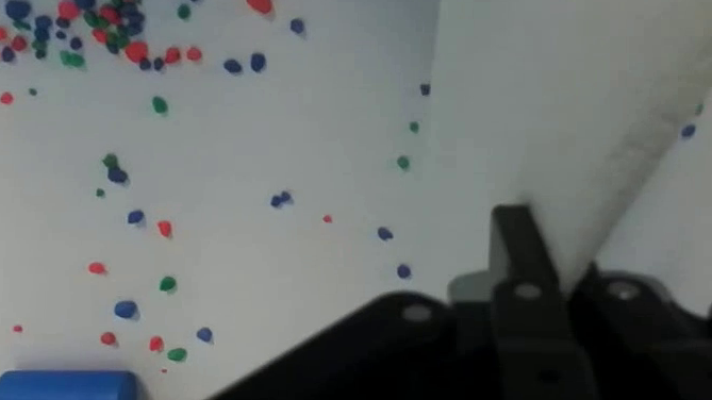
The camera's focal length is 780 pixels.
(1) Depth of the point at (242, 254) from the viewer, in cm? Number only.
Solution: 35
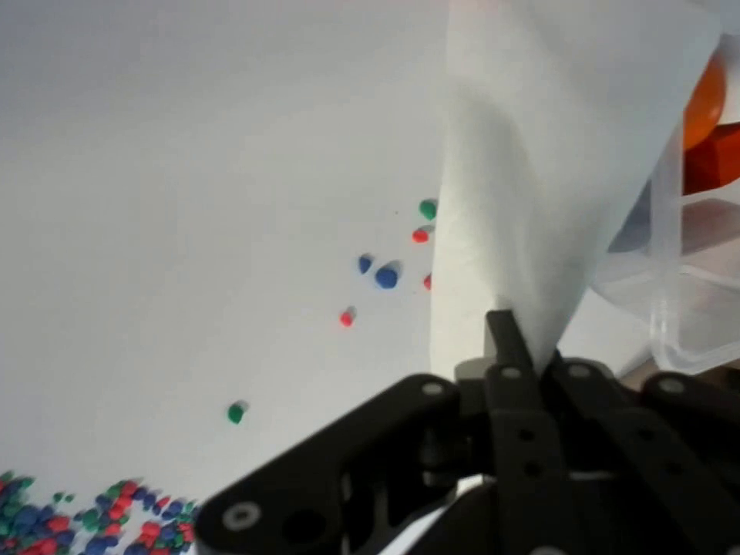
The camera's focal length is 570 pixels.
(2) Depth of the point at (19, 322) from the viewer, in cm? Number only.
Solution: 22
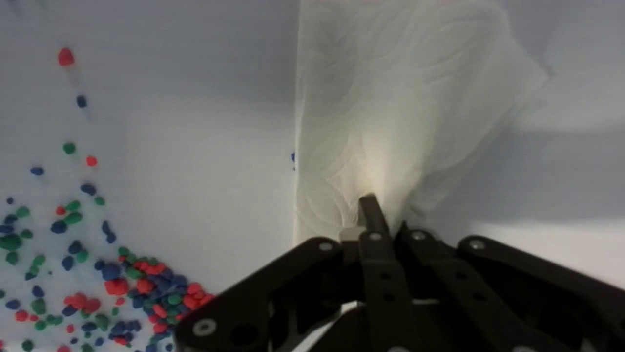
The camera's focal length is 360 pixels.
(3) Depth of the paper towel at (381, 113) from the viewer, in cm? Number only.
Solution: 16
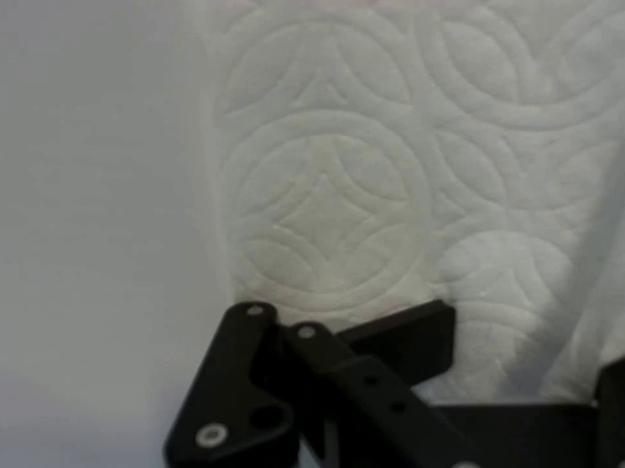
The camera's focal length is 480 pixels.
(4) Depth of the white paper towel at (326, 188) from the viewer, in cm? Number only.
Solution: 13
